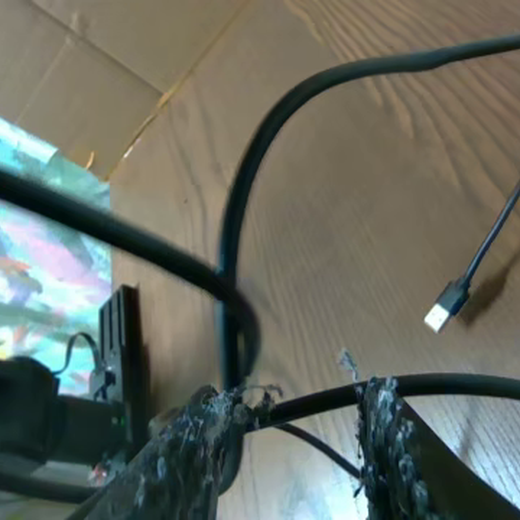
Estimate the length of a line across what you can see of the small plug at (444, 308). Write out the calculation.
Physical size ≈ 3.5 cm
Edges: (431, 327), (465, 281)
Apparent size = √((465 − 431)² + (327 − 281)²) = 57 px
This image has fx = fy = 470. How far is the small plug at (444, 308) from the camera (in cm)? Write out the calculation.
Distance = focal length × physical size / apparent size = 470 × 3.5 / 57 = 28.9 cm
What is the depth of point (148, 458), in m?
0.064
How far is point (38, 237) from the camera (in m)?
0.980
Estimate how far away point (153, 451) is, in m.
0.066
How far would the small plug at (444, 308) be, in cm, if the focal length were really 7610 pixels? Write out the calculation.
Distance = focal length × physical size / apparent size = 7610 × 3.5 / 57 = 467.3 cm
